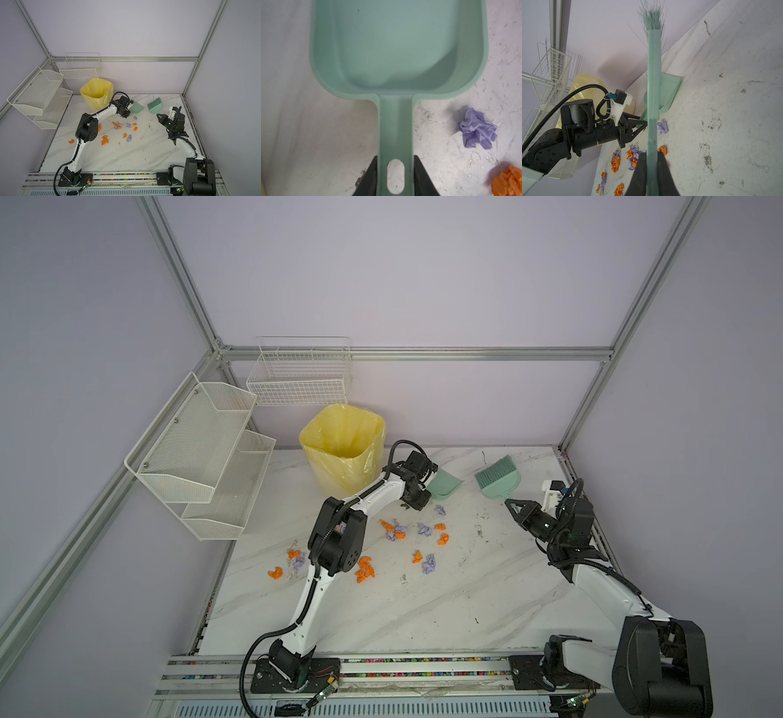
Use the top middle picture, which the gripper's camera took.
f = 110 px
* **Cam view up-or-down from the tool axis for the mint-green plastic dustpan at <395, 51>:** up
